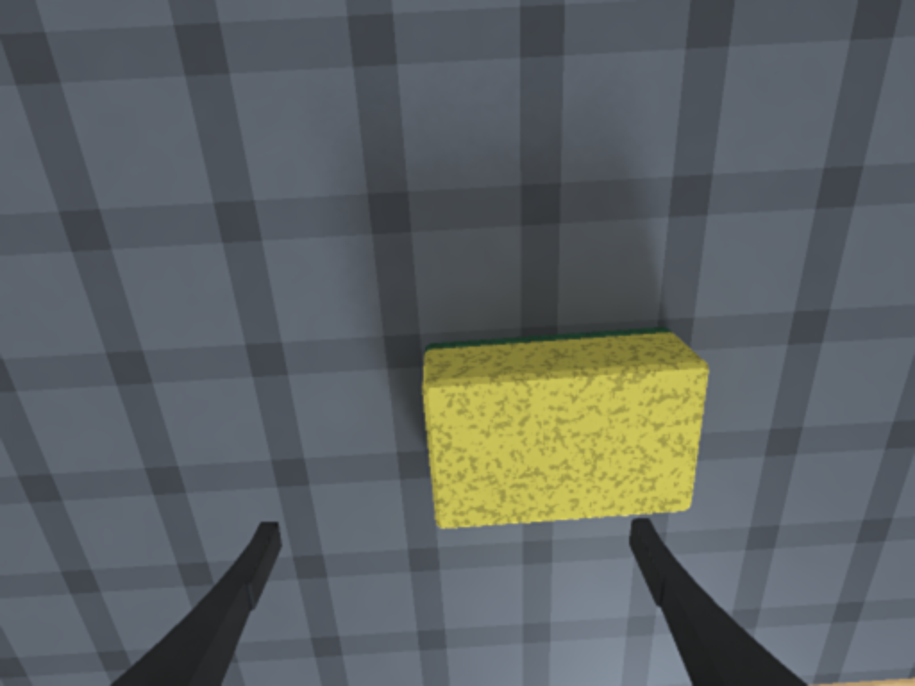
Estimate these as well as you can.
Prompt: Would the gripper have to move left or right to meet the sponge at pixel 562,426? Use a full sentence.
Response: The lateral correction needed for the sponge at pixel 562,426 is to the right.

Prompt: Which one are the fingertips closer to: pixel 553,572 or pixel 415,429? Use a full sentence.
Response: Of pixel 553,572 and pixel 415,429, the fingers are closer to pixel 415,429.

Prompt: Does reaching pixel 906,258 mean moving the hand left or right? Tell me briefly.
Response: Relative to my fingers, pixel 906,258 is on my right.

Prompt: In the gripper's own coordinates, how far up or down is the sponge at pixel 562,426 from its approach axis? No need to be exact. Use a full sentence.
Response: To line the gripper up with the sponge at pixel 562,426 in its own frame, it must move 3 millimeters up.

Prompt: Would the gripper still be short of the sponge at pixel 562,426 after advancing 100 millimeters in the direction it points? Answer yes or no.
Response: No.

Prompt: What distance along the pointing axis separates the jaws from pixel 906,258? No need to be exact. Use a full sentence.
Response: The axial distance from the jaws to pixel 906,258 is 96 millimeters.

